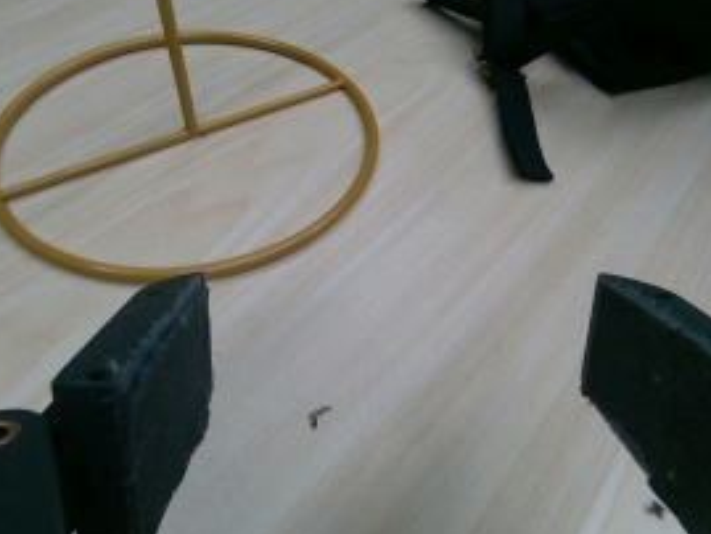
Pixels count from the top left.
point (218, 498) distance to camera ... 15.0 centimeters
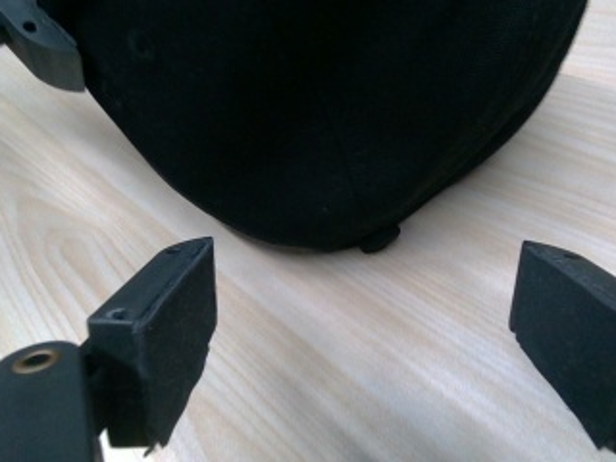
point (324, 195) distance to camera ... 14.1 centimeters
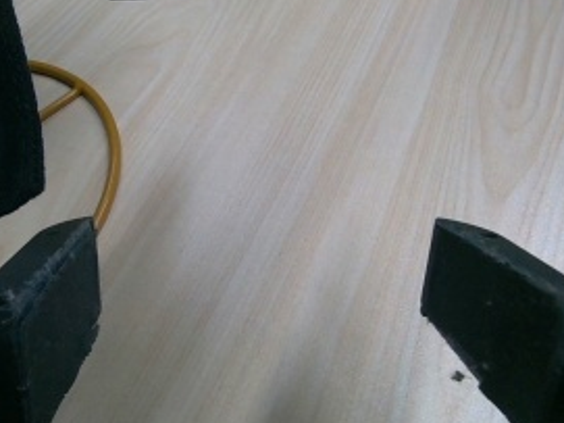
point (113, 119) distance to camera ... 19.7 centimeters
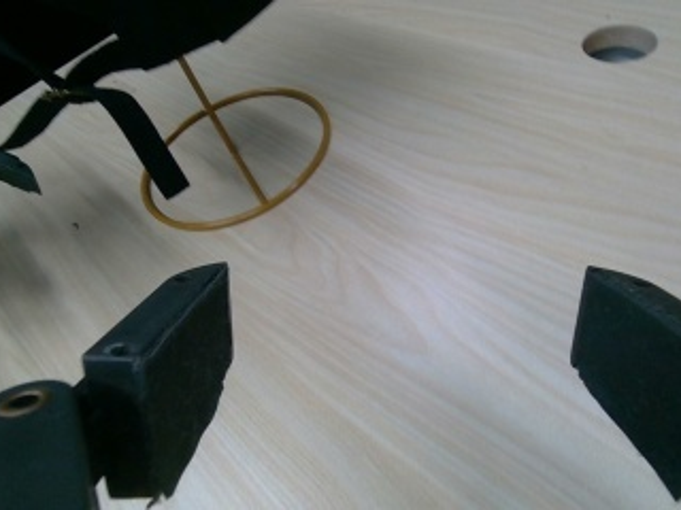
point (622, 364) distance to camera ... 8.1 centimeters
